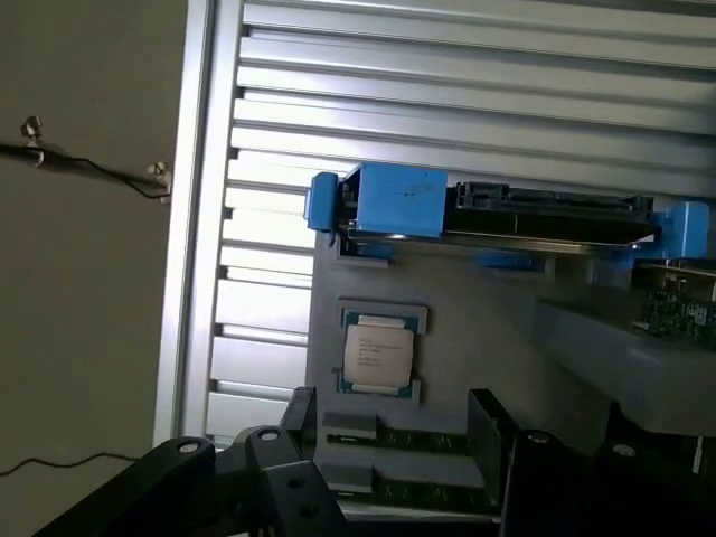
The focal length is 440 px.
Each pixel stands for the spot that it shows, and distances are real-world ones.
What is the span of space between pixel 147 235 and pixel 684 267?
1.162 meters

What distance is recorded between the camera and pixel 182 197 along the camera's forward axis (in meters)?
0.288

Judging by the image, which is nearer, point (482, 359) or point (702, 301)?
point (702, 301)

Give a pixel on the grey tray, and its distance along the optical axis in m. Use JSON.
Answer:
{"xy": [482, 337], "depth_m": 0.281}

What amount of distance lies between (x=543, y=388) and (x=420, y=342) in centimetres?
8.4

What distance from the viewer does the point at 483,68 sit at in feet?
0.913

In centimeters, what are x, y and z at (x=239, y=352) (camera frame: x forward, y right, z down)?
(29.6, -7.9, 5.3)

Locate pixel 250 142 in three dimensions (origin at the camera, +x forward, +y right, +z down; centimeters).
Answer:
(28.7, -7.0, -8.6)

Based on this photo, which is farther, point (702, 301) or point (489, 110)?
point (489, 110)

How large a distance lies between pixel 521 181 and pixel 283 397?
0.696 ft

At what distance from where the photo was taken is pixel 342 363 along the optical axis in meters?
0.283

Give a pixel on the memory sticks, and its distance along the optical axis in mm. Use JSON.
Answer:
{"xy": [415, 442], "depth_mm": 283}

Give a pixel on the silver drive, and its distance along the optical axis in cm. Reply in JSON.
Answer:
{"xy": [561, 218], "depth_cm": 13.2}

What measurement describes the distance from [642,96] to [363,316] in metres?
0.225

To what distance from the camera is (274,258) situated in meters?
0.291

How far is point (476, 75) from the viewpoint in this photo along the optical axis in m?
0.279

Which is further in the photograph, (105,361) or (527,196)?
(105,361)

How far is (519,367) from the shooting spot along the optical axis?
281 mm

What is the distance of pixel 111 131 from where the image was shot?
112.4 centimetres

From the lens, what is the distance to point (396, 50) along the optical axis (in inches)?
10.99
